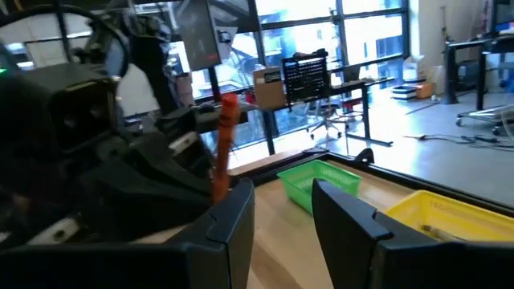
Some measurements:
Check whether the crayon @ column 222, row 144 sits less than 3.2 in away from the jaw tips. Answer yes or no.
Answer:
yes
